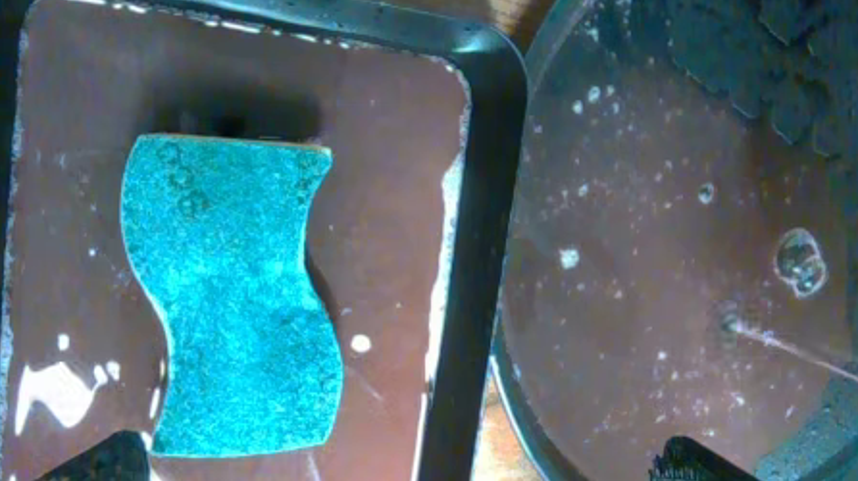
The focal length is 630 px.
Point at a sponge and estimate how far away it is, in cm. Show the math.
Location: (229, 293)
Edges: (223, 139), (238, 456)
Apparent size = √((238 − 223)² + (456 − 139)²) = 317 px
Physical size ≈ 11.5 cm
Depth = focal length × physical size ÷ apparent size = 630 × 11.5 ÷ 317 = 22.9 cm
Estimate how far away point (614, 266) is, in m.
0.30
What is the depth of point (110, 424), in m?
0.24
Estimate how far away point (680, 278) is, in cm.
31.3
